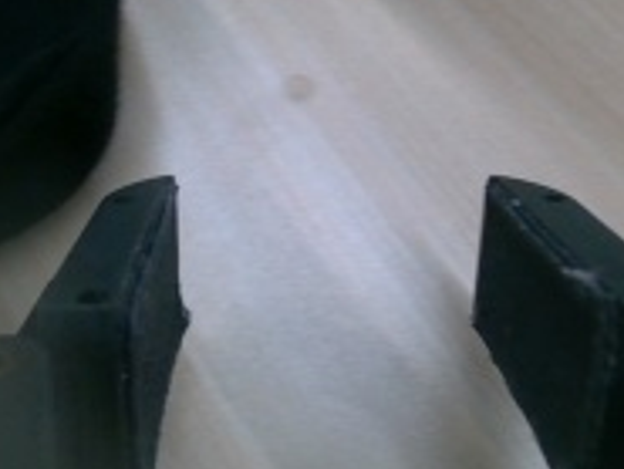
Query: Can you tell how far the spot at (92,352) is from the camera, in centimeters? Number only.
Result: 6.9
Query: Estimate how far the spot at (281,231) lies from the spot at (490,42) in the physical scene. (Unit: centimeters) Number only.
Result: 5.7
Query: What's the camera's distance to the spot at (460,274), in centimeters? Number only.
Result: 12.2
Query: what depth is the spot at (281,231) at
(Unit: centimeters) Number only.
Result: 12.5
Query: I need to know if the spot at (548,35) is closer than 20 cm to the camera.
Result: yes
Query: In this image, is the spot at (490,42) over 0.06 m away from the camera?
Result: yes
